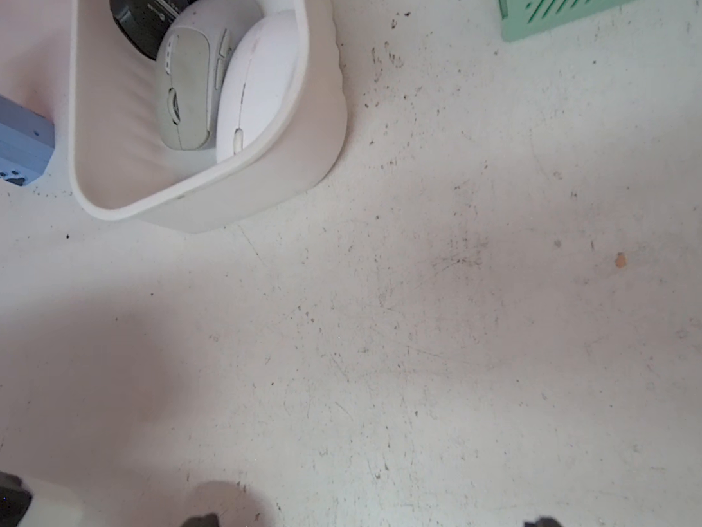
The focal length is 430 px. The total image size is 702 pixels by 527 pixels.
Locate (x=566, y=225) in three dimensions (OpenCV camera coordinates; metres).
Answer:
(0.103, -0.016, 0.201)

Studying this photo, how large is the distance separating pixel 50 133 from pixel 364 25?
0.299 m

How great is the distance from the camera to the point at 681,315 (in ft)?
0.563

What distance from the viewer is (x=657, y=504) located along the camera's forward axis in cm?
15.9

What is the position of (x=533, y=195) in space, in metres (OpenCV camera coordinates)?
(0.091, -0.031, 0.211)

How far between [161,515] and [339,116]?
245 millimetres

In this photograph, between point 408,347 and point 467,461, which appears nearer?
point 467,461

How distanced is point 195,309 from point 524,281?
0.672 feet

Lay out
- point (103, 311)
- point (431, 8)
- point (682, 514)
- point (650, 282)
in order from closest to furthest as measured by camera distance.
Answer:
point (682, 514), point (650, 282), point (431, 8), point (103, 311)

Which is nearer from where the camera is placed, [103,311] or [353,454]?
[353,454]

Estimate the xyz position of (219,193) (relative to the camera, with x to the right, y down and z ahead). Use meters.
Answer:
(-0.068, -0.033, 0.234)

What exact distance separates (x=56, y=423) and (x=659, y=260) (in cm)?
39.0

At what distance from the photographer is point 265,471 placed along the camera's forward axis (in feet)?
0.782

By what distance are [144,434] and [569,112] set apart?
0.306 meters

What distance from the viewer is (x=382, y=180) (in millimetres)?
251

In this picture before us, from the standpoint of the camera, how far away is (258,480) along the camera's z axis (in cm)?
23.9

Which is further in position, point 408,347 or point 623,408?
point 408,347

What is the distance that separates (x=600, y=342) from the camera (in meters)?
0.182

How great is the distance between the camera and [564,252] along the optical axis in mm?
198

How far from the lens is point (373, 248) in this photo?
0.799 feet

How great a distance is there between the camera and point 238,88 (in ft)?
0.880

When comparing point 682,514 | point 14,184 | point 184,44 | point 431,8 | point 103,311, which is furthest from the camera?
point 14,184

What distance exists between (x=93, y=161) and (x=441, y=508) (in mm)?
267
